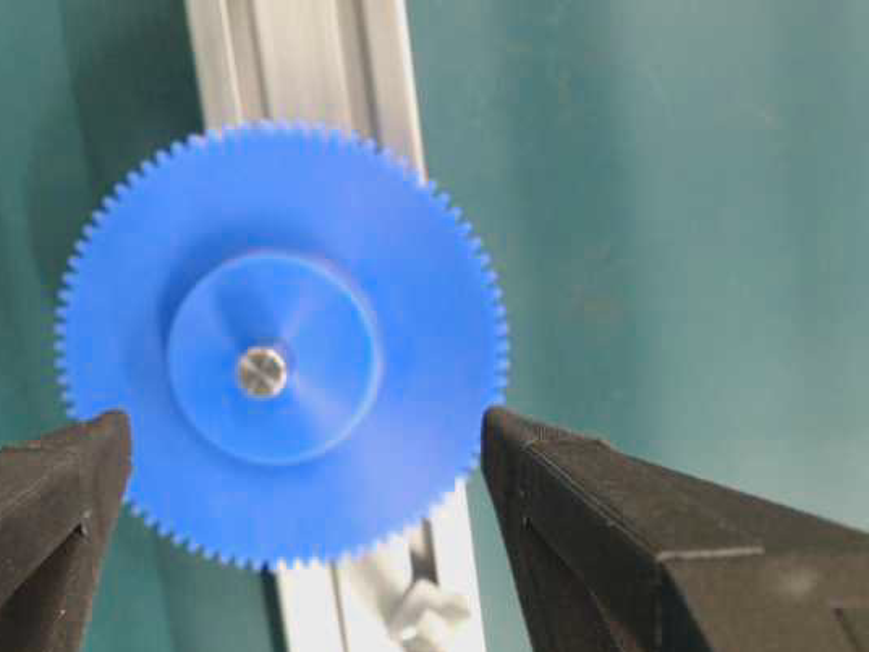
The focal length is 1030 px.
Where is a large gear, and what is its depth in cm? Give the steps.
Pixel: (280, 300)
Endpoints: (158, 153), (407, 526)
Span in pixels = √((407 − 158)² + (526 − 153)²) = 448 px
Physical span ≈ 12.3 cm
Depth = focal length × physical span ÷ span in pixels = 1030 × 12.3 ÷ 448 = 28.3 cm
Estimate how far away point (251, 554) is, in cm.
29.4
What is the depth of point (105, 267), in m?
0.285
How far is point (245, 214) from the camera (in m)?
0.279
